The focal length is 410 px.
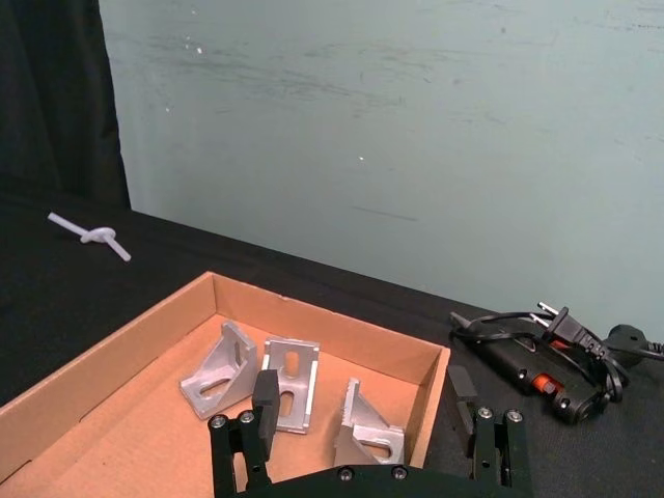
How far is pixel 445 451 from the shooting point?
0.251m

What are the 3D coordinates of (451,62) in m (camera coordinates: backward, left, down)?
(-0.588, -0.175, -0.271)

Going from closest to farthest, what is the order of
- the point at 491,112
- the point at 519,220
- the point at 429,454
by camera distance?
the point at 429,454, the point at 491,112, the point at 519,220

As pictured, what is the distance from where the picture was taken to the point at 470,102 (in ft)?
1.966

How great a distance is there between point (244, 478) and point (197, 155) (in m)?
0.711

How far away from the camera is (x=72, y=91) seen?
705 mm

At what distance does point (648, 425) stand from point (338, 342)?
225 mm

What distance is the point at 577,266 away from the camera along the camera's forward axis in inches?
25.10

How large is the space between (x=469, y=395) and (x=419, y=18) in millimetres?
585

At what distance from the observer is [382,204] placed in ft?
2.351

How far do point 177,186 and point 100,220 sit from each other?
392 mm

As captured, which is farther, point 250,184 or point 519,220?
point 250,184

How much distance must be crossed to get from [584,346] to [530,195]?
0.385 m

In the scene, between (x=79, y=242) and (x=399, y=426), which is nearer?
(x=399, y=426)

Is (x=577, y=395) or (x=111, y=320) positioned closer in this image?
(x=577, y=395)

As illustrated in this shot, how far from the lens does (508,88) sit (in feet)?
1.884

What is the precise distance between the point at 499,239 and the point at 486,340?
15.21 inches

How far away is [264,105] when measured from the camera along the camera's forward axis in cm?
72.3

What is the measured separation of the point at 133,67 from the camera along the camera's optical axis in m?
0.793

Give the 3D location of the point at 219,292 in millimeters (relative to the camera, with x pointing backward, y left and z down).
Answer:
(-342, 93, 35)

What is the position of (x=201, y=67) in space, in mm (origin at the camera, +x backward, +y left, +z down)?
(-739, 235, -331)

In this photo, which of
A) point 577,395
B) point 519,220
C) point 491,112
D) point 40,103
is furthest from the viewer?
point 40,103

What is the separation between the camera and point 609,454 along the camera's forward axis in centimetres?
26.0
